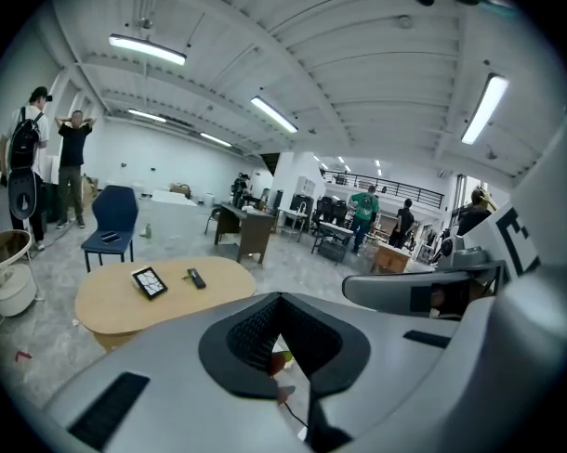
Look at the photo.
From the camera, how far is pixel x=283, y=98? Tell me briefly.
About 206 cm.

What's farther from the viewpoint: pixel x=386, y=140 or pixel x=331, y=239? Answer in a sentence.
Pixel x=331, y=239 is further.

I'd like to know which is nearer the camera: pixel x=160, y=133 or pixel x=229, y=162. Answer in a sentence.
It looks like pixel x=160, y=133 is nearer.

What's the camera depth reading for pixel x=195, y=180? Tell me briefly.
Looks like 460 cm.

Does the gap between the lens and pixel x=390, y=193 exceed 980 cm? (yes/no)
no

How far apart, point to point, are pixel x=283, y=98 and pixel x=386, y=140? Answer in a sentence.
That's roughly 230 cm.

